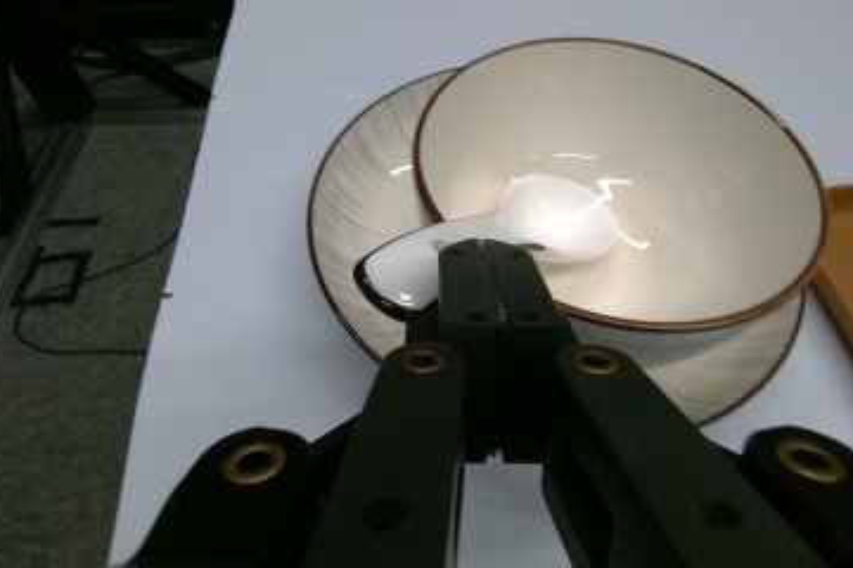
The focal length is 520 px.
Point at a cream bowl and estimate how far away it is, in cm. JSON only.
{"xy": [603, 112], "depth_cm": 18.6}
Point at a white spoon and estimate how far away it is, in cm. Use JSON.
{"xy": [560, 202], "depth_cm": 18.7}
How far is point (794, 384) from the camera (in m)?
0.186
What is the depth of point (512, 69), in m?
0.174
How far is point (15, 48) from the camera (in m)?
1.082
